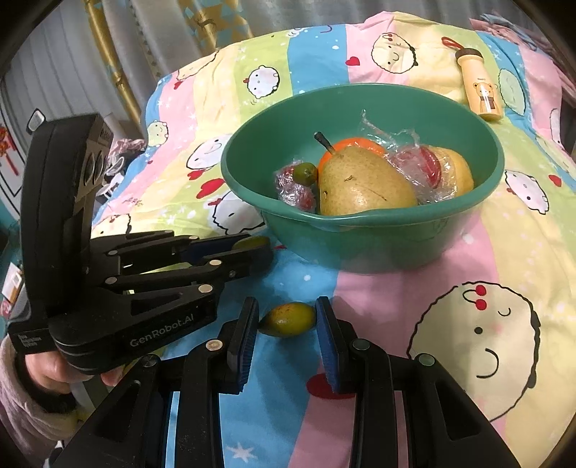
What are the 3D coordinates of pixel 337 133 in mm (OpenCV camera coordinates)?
(56, -124, 216)

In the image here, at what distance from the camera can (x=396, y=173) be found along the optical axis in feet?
0.329

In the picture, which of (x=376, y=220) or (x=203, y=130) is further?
(x=203, y=130)

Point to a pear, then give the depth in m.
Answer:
(363, 183), 0.095 m

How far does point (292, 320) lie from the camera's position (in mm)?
109

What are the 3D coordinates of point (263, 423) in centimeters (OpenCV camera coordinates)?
(-1.3, 10.0, 9.5)

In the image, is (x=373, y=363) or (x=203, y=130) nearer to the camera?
(x=373, y=363)

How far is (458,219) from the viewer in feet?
0.268

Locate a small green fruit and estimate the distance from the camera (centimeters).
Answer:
(305, 172), 16.0 centimeters

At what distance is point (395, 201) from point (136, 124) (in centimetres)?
131.3

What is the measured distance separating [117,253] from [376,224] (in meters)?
0.150

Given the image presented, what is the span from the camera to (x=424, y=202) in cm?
10.0

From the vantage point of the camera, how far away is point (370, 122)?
0.647 ft

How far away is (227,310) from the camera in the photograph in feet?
0.502

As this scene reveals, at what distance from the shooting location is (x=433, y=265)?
0.410 ft

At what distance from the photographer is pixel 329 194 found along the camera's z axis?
0.106m

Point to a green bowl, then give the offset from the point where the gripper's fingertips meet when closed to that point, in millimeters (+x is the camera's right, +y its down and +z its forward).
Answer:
[389, 234], offset (43, -41, -43)

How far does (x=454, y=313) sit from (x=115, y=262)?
20.9 centimetres

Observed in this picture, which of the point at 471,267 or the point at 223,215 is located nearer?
the point at 471,267

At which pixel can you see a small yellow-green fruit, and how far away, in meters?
[288,320], 0.109 meters

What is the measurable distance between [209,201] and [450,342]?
0.894ft
